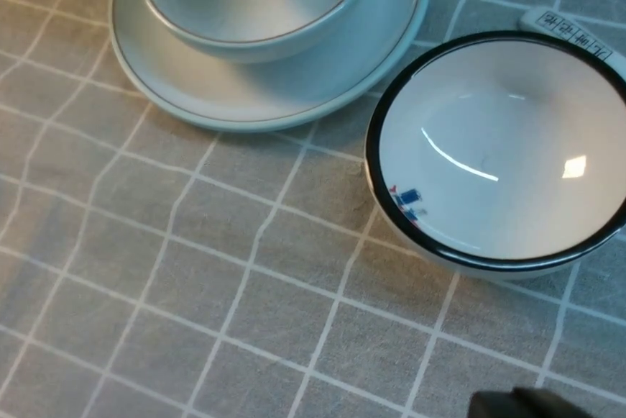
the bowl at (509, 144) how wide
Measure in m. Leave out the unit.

0.115

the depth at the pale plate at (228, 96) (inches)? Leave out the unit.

14.2

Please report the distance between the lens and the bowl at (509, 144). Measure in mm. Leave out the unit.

304

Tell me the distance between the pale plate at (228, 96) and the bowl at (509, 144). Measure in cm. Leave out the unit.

15.0

